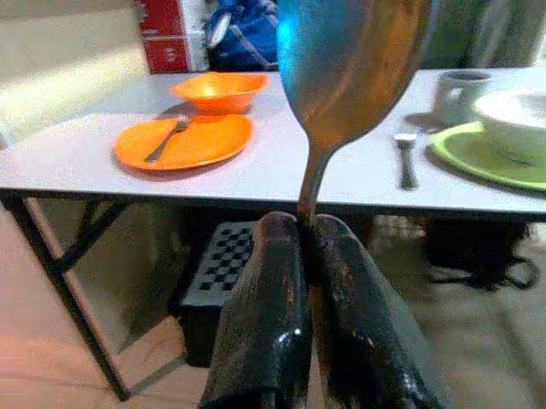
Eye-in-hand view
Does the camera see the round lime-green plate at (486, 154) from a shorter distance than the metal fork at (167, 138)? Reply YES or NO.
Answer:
YES
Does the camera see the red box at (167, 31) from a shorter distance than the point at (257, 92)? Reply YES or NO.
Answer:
NO
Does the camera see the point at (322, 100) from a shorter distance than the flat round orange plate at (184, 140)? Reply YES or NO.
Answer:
YES
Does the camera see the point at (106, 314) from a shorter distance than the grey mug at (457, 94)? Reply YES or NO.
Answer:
NO
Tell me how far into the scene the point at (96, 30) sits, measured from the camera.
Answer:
89.3 centimetres, roughly.
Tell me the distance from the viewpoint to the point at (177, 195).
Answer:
That's 43.7 centimetres.
